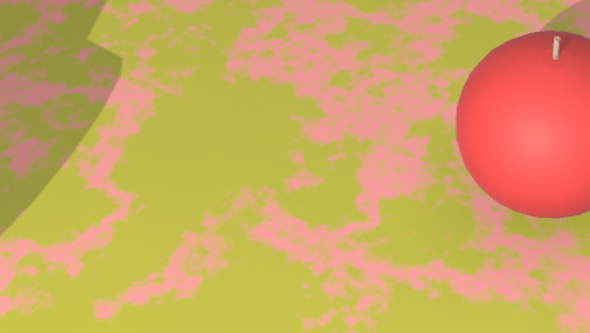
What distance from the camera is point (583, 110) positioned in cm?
46.5

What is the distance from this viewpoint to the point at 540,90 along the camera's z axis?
469mm

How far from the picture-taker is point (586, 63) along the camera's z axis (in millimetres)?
475

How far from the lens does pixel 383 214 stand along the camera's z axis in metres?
0.53

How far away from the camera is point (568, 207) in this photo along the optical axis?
0.48 meters
